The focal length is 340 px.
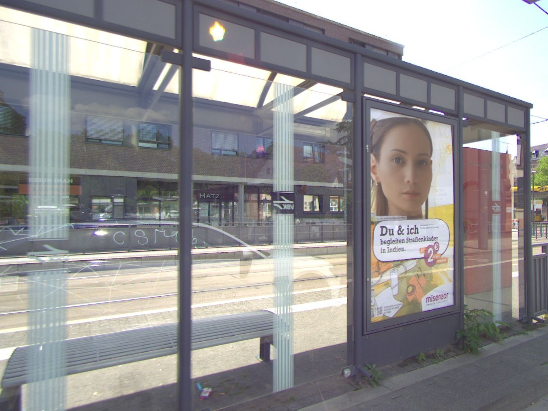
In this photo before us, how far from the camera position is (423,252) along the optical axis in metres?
3.09

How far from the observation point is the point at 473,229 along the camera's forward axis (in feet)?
12.0

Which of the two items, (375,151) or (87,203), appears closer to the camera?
(375,151)

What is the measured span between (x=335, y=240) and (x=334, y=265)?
5084 mm

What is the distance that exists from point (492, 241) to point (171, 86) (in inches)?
143

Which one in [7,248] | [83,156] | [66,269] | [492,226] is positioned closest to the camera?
[492,226]

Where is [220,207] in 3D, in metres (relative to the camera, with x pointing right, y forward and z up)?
(-4.17, 26.24, -0.17)

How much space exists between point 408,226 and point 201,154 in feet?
70.6

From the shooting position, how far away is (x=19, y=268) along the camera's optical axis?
883 centimetres

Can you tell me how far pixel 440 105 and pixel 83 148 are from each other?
2112 cm

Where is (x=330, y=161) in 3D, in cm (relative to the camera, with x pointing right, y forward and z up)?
(481, 2854, 361)

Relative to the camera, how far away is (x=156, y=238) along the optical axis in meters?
12.6

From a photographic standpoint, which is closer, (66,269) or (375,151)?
(375,151)

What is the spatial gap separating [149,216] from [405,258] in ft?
75.1

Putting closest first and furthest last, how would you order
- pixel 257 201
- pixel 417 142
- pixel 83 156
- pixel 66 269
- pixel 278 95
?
pixel 278 95 < pixel 417 142 < pixel 66 269 < pixel 83 156 < pixel 257 201

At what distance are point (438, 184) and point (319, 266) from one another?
697 cm

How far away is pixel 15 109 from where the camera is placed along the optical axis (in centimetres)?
163

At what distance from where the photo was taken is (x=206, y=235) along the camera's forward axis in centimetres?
1353

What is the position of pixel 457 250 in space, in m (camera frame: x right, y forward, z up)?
(1.82, 3.32, -0.43)

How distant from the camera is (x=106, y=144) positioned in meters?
20.4

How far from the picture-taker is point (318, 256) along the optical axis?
12.2 meters

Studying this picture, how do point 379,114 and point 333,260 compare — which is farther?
point 333,260

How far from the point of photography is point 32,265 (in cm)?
898
